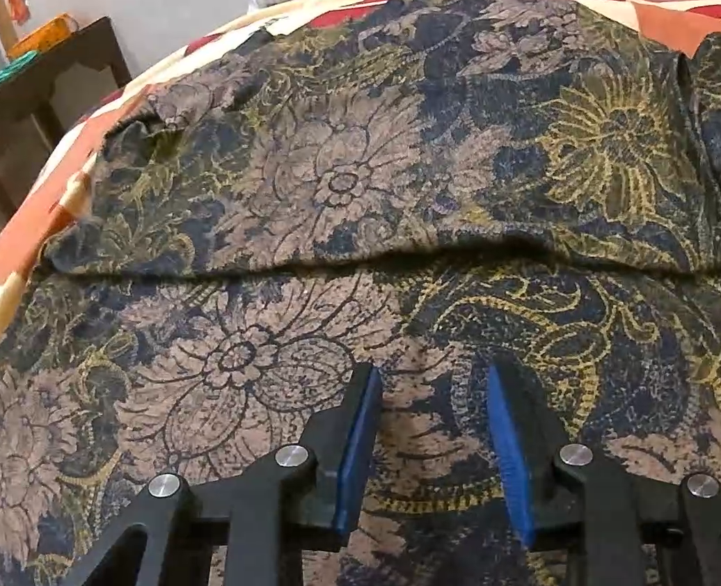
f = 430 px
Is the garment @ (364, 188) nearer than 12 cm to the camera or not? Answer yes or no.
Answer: no
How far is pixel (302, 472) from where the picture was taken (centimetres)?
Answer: 7.9 cm
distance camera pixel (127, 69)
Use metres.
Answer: 1.546 m
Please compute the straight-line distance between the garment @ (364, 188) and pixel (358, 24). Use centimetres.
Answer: 16.9 cm
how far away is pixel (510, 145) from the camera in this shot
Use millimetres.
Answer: 179 mm
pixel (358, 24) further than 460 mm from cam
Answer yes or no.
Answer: no
